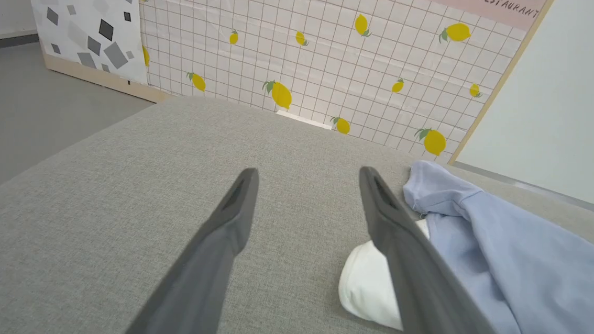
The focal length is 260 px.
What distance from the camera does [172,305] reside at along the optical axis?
0.195 feet

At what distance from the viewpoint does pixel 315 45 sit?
2.718ft

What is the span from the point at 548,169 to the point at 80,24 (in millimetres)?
2032

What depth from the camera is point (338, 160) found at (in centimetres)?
37.0

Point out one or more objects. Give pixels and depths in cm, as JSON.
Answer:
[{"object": "lemon-printed grid panel", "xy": [331, 52], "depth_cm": 82.9}, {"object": "plain white panel", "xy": [572, 93], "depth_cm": 86.6}]

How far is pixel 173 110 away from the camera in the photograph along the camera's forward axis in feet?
1.366

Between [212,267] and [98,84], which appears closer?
[212,267]

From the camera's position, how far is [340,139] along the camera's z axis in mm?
432

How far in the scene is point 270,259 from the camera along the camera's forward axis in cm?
22.4

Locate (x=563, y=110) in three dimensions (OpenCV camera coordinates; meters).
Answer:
(1.011, -0.213, 0.908)

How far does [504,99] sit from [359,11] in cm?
64.8

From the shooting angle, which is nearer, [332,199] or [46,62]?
[332,199]

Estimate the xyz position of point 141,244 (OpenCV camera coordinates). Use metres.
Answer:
(-0.130, 0.065, 0.214)

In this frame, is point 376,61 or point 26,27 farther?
point 26,27

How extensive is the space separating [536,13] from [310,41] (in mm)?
644

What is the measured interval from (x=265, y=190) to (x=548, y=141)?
1.268 metres

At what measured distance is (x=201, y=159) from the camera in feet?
1.033

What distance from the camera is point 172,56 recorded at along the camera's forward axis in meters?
0.958
